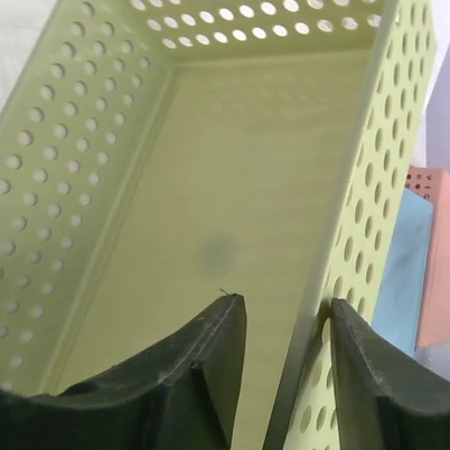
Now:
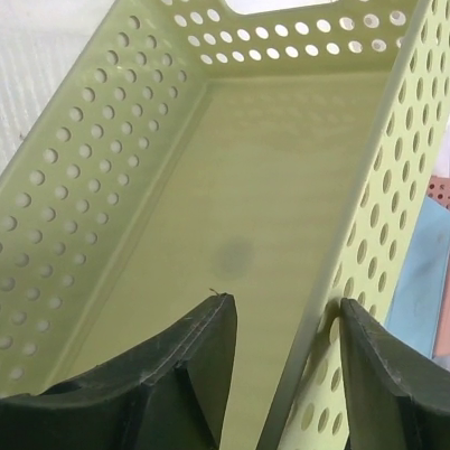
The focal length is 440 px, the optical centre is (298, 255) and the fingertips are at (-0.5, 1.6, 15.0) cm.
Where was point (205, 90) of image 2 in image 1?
[170, 76]
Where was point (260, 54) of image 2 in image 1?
[225, 36]
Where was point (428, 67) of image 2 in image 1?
[403, 51]
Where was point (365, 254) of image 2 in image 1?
[351, 251]
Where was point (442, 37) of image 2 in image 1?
[416, 16]
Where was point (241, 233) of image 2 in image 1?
[222, 229]
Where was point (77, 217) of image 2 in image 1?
[50, 223]
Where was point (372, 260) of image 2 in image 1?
[358, 254]
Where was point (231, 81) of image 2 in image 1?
[197, 65]
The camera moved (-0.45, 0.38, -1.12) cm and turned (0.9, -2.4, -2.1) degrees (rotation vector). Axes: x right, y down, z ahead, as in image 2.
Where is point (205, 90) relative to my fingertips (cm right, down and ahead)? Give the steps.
Match in image 1: (170, 76)
Lens distortion: small
Without the rotation = (170, 76) rotated by (-0.9, 2.4, 2.1) degrees = (197, 82)
Disparity in x = 197 - 205 = -8 px, too small to triangulate
Depth by eye ~ 32.2 cm
Right of the camera = (x - centre x) * depth / focal length = (205 - 298) * 32.2 / 440 = -6.8 cm
Down from the camera = (y - centre y) * depth / focal length = (90 - 255) * 32.2 / 440 = -12.1 cm
Offset = (right, down, depth) - fingertips = (-6.8, -12.1, 32.2) - (-0.5, 1.6, 15.0) = (-6.3, -13.7, 17.2) cm
Would closing now pinch that exact spot? no
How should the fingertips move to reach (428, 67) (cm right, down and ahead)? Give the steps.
Match in image 1: (403, 51)
Lens distortion: small
Without the rotation = (403, 51) rotated by (-0.9, 2.4, 2.1) degrees = (429, 61)
Disparity in y = 61 - 67 = -6 px, too small to triangulate
Depth by eye ~ 18.3 cm
Right of the camera = (x - centre x) * depth / focal length = (428 - 298) * 18.3 / 440 = 5.4 cm
Down from the camera = (y - centre y) * depth / focal length = (67 - 255) * 18.3 / 440 = -7.8 cm
Offset = (right, down, depth) - fingertips = (5.4, -7.8, 18.3) - (-0.5, 1.6, 15.0) = (5.9, -9.4, 3.3) cm
Would closing now pinch that exact spot? no
